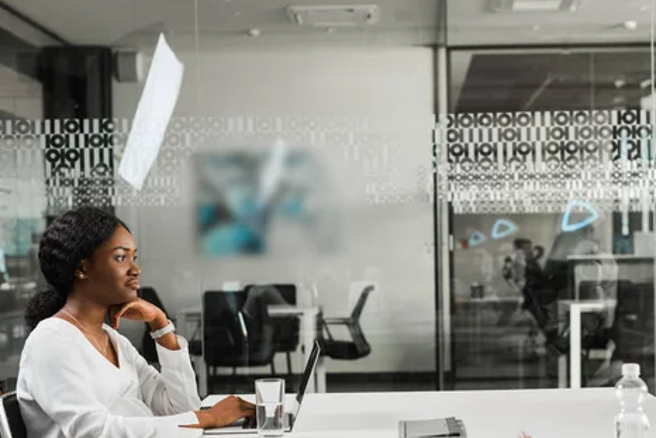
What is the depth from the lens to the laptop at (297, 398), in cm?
278.9
